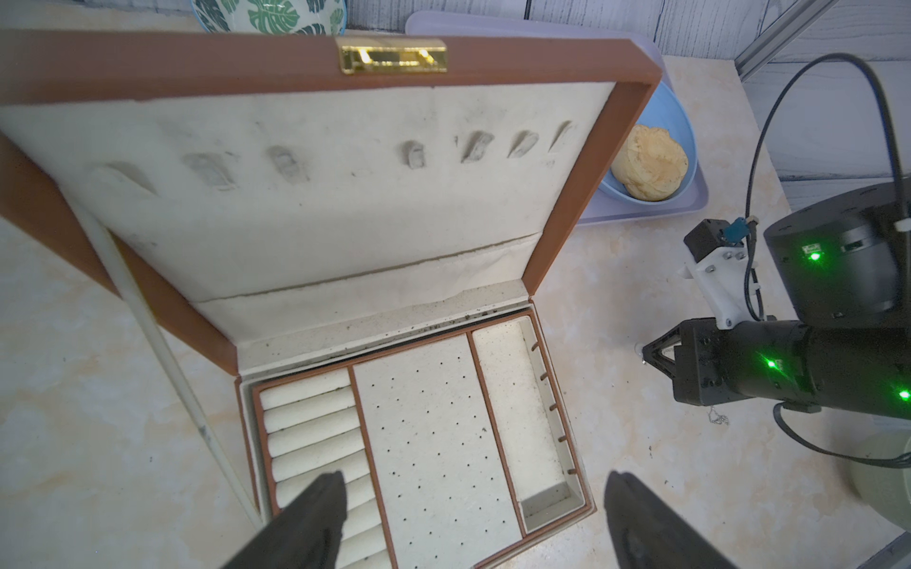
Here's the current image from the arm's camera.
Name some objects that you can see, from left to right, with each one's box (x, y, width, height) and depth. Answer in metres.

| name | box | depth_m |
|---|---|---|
| brown jewelry box | [0, 31, 661, 536] | 0.189 |
| purple tray | [406, 11, 302, 214] | 0.390 |
| blue plate | [599, 82, 98, 123] | 0.437 |
| bread roll | [611, 125, 77, 77] | 0.377 |

